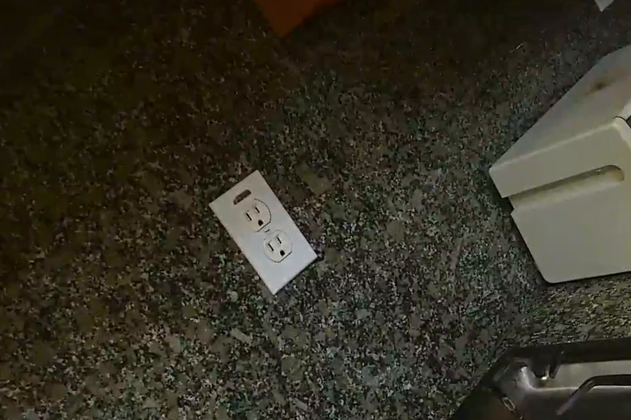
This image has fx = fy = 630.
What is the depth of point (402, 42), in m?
0.780
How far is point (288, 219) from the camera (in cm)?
66.5
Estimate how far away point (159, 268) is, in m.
0.589
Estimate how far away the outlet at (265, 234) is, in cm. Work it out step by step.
Actual span ≈ 11.2 cm
Edges: (232, 187), (294, 276)
Apparent span = sqrt((294 - 232)^2 + (276 - 187)^2) = 108 px
Distance from the camera = focal length * actual span / apparent span = 630 * 11.2 / 108 = 65.3 cm
